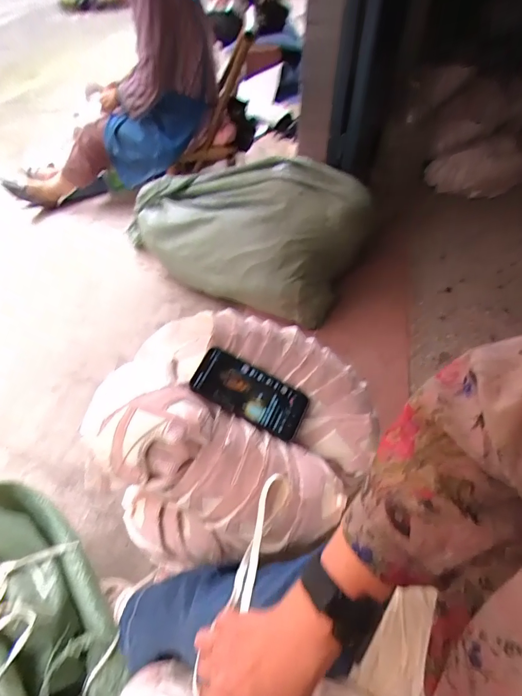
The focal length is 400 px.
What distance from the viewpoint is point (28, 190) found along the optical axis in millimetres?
1740

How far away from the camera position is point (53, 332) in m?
1.245

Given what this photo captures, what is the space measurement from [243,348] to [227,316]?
0.311 feet

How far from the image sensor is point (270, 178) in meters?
1.150

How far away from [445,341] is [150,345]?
88.8cm

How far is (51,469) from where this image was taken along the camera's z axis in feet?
3.222

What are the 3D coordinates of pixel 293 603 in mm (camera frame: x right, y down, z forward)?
(24, 190, 298)

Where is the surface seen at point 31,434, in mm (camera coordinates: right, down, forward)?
(-614, 231, 1069)

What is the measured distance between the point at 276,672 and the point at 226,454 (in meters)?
0.245

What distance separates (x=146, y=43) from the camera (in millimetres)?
1250

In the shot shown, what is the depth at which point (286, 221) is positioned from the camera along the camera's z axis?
1124mm

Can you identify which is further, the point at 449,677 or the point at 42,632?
the point at 42,632

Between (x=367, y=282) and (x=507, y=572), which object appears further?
(x=367, y=282)

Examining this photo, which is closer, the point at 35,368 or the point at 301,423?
the point at 301,423

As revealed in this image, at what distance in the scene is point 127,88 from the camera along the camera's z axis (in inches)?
55.76

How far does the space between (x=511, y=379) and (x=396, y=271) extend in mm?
1198

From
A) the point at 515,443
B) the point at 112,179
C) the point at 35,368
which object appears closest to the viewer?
the point at 515,443

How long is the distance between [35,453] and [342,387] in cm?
86.0

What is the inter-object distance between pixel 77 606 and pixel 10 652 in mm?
106

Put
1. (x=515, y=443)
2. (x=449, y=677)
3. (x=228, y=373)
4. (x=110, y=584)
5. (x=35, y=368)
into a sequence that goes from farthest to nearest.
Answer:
(x=35, y=368) → (x=110, y=584) → (x=228, y=373) → (x=449, y=677) → (x=515, y=443)

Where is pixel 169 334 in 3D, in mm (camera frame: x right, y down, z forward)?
(-167, -24, 729)

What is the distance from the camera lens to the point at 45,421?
1088mm

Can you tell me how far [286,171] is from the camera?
3.696 feet
